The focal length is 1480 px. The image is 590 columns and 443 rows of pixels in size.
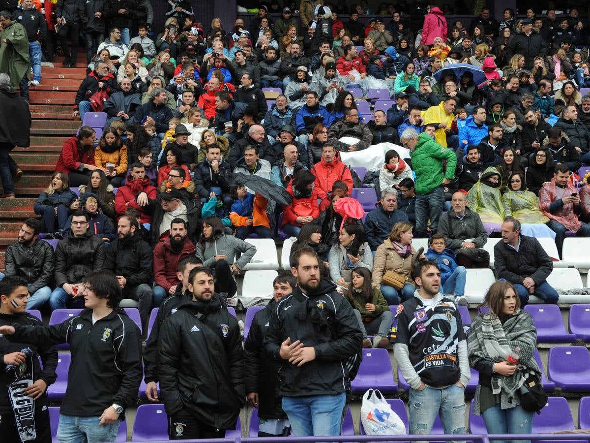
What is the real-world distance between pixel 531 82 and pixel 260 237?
10.3 m

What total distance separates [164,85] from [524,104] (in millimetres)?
6114

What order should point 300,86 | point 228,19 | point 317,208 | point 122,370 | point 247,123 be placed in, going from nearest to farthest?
point 122,370 < point 317,208 < point 247,123 < point 300,86 < point 228,19

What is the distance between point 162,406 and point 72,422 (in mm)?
2393

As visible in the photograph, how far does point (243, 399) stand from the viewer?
10156mm

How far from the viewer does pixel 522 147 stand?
22.5m

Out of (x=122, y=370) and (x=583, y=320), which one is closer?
(x=122, y=370)

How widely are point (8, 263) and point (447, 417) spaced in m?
6.45

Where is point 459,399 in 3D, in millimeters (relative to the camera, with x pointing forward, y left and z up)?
(10461, -1169, -1263)

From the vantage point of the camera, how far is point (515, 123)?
2261cm

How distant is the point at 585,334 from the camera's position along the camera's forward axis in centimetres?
1491

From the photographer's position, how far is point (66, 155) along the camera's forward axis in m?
19.8

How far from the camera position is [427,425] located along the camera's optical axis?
10390mm

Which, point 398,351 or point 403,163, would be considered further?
point 403,163

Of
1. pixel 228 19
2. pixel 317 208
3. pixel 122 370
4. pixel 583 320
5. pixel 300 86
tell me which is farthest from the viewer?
pixel 228 19

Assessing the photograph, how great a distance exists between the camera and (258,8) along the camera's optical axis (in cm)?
3678

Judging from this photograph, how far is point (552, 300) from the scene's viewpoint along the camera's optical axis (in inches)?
617

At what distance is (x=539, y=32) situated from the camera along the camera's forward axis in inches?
1263

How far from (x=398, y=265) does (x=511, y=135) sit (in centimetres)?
732

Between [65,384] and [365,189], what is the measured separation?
7296 mm

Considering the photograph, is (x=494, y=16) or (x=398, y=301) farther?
(x=494, y=16)

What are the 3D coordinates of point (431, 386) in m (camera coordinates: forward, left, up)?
(10.40, -0.96, -1.16)

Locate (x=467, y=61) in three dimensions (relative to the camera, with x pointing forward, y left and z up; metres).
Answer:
(27.91, -3.26, 3.02)
